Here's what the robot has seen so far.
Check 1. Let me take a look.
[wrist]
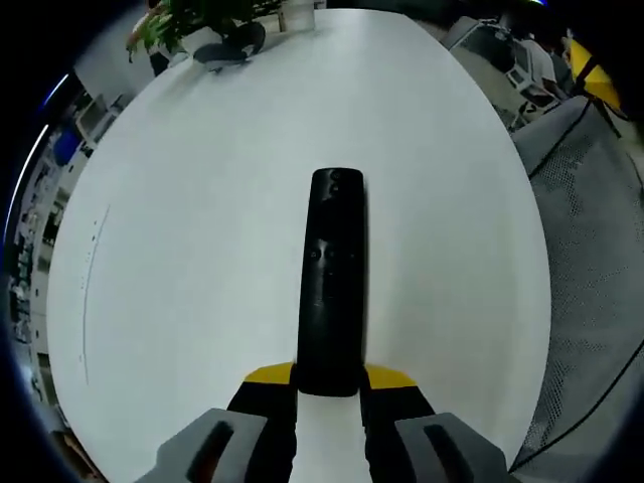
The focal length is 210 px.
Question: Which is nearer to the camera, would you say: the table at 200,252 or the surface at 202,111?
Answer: The table at 200,252

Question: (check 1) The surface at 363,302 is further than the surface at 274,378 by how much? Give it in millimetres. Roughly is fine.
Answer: About 52 mm

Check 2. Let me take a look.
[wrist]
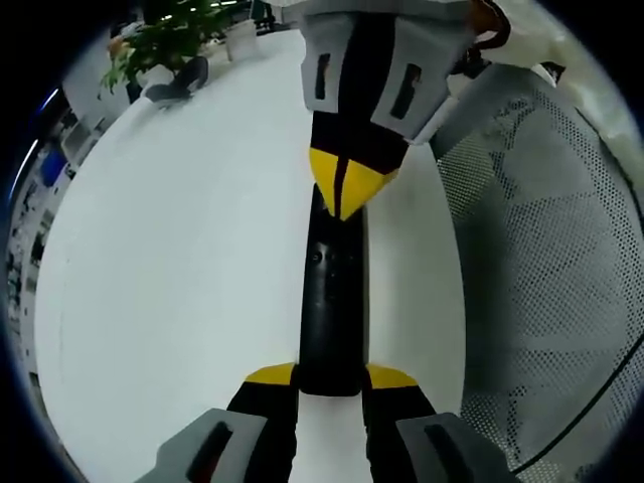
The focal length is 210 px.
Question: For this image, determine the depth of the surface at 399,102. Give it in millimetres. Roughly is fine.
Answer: About 72 mm

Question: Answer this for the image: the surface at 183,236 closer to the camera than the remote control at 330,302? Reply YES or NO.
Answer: NO

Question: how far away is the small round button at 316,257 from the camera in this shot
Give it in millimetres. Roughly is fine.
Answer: About 139 mm

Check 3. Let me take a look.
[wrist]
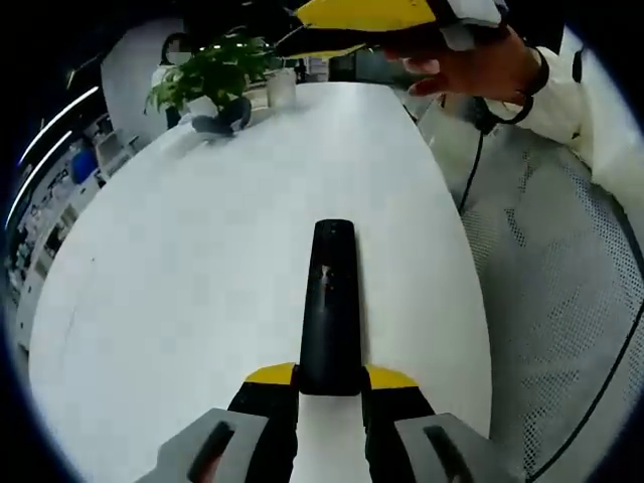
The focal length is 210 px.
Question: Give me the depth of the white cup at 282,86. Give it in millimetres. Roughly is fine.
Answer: About 459 mm

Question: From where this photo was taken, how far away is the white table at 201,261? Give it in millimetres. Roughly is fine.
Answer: About 195 mm

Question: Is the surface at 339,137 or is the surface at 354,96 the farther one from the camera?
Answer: The surface at 354,96

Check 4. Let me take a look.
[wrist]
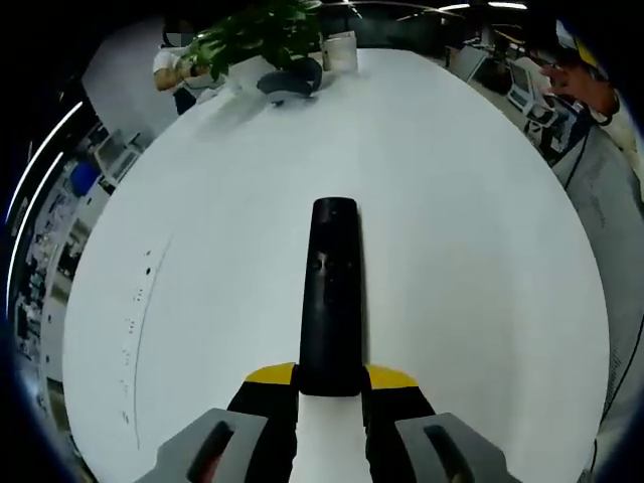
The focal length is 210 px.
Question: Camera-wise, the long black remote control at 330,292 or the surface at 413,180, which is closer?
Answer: The long black remote control at 330,292

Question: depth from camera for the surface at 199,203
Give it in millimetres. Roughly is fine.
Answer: About 231 mm

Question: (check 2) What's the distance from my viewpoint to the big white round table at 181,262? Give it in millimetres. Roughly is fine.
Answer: About 149 mm

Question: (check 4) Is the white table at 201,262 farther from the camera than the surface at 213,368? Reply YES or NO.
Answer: YES

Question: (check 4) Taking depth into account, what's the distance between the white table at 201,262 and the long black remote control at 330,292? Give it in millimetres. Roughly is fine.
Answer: About 146 mm

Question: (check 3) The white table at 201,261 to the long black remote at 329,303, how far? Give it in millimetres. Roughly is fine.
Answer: About 155 mm

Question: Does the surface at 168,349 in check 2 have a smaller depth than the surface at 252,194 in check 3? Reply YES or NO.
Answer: YES

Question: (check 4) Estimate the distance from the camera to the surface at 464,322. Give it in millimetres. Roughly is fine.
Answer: About 130 mm

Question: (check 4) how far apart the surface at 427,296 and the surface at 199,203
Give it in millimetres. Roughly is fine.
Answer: About 276 mm

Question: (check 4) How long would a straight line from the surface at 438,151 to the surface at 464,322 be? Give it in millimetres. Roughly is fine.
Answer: About 205 mm

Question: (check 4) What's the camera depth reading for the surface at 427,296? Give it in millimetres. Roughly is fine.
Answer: About 144 mm

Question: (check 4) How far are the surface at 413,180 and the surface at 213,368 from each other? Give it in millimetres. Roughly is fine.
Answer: About 255 mm

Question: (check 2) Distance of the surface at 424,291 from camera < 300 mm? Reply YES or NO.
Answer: YES

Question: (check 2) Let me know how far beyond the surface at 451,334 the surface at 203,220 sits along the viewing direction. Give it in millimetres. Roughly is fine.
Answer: About 32 mm

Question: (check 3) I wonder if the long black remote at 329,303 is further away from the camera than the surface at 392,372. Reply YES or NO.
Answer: YES

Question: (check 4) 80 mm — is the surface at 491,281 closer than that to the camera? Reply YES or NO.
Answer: NO

